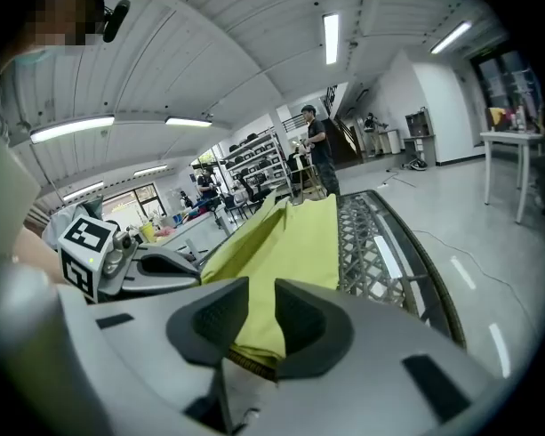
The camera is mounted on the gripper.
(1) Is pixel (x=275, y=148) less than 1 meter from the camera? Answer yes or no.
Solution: No
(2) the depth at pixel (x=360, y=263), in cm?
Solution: 23.9 centimeters or so.
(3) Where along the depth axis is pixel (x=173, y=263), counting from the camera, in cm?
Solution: Its depth is about 16.9 centimeters.
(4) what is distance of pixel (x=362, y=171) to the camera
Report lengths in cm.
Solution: 319.0 centimeters.
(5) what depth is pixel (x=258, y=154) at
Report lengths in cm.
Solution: I'd estimate 346.8 centimeters.
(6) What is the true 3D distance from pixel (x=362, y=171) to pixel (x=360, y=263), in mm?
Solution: Around 3968 millimeters.
